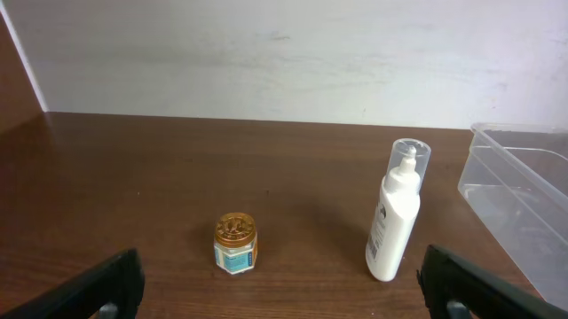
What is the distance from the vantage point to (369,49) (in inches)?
21.90

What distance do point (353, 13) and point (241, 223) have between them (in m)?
0.45

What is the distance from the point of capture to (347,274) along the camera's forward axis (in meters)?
0.29

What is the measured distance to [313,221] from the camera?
0.36 metres

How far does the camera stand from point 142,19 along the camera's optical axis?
55.1 centimetres

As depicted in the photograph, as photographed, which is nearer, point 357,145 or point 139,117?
point 357,145

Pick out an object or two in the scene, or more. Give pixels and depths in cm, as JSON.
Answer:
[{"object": "white bottle", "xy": [395, 217], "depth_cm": 23.8}]

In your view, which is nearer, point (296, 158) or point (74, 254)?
point (74, 254)

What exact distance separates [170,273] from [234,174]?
0.19 m

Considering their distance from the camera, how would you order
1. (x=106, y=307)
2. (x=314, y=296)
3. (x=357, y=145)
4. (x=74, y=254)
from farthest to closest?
(x=357, y=145) → (x=74, y=254) → (x=314, y=296) → (x=106, y=307)

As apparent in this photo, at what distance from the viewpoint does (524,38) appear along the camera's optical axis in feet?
1.75

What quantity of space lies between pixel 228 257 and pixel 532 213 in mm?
307

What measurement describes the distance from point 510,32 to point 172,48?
25.41 inches

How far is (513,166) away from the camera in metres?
0.31

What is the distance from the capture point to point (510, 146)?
0.39 metres

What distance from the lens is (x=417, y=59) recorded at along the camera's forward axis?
22.11 inches

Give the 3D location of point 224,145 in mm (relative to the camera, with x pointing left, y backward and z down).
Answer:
(112, -533, -27)

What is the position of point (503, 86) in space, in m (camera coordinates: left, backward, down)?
(-0.444, -0.580, -0.151)
